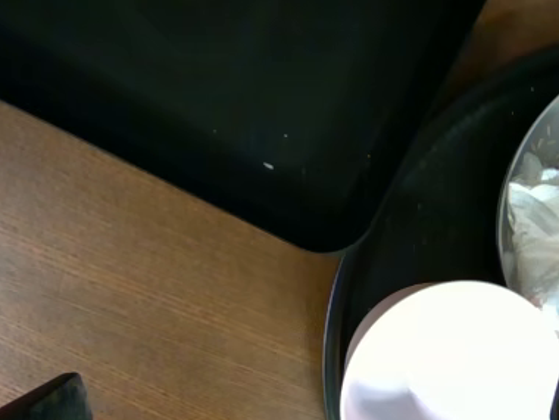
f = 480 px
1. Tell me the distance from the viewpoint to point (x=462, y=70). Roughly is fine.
About 266 mm
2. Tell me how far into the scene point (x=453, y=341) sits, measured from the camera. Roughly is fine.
About 247 mm
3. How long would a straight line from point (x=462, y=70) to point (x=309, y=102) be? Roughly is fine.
About 91 mm
